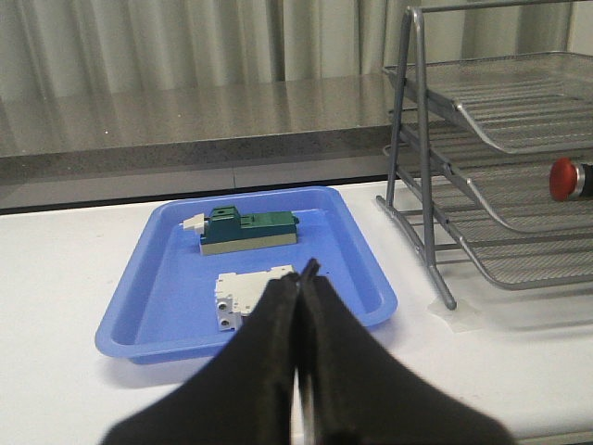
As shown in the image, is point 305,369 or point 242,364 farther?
point 305,369

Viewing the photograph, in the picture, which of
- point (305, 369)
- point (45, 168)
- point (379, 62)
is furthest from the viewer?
point (379, 62)

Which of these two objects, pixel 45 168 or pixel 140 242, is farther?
pixel 45 168

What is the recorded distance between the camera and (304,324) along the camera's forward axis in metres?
0.103

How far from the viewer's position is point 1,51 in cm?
111.2

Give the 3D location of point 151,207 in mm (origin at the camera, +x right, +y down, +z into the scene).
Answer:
(-229, 9, 717)

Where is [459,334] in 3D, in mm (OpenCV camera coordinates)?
(140, 115, 396)

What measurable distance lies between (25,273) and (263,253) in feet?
0.958

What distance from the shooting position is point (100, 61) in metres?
1.145

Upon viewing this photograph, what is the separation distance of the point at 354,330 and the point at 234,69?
3.812ft

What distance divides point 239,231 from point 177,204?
0.137 m

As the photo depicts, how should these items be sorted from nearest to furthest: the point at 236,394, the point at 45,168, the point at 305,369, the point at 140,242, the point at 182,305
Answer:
1. the point at 236,394
2. the point at 305,369
3. the point at 182,305
4. the point at 140,242
5. the point at 45,168

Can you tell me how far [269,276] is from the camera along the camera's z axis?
43.2cm

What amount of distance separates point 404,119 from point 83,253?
445mm

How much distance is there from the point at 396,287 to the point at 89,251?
39.5 centimetres

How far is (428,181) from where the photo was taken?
0.455 m

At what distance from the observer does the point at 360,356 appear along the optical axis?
0.256 ft

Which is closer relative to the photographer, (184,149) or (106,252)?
(106,252)

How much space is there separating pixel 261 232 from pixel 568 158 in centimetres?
32.8

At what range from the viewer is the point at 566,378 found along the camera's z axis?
339mm

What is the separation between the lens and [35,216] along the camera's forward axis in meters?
0.718

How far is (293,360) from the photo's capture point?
0.089 meters

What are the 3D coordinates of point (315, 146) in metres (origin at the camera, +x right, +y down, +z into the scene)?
(0.030, -0.089, 0.729)
